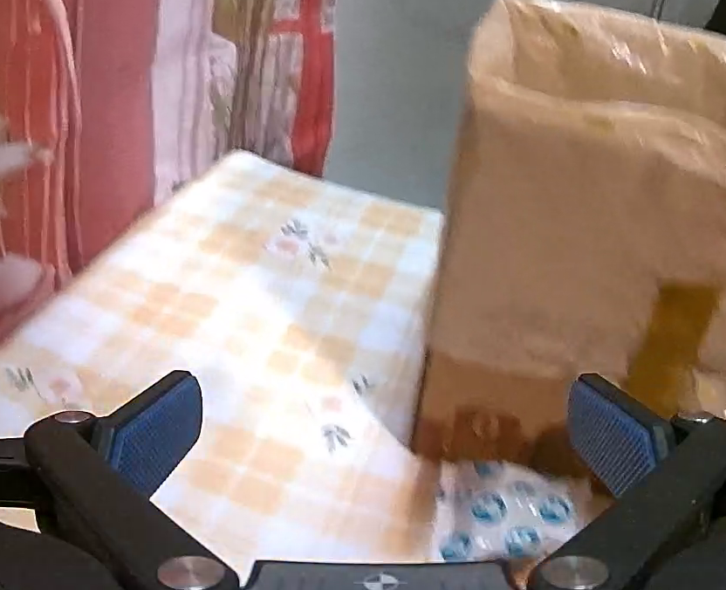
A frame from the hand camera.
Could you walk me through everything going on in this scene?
A robotic gripper with blue textured pads reaches over a surface covered in a yellow and white checked cloth with small flowers. A tall brown paper container stands on the right, with a small clear packet printed with blue-green circles at its base. Red, pink and patterned fabrics hang in the background beside a plain grey area.
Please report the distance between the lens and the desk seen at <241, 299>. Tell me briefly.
Its depth is about 18.2 inches.
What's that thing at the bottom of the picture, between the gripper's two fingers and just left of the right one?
It's a small clear packet printed with blue-green circles.
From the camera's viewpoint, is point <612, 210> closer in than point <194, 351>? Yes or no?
yes
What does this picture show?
It shows an open gripper over a checked, floral-covered surface, facing a brown paper container and a small printed packet.
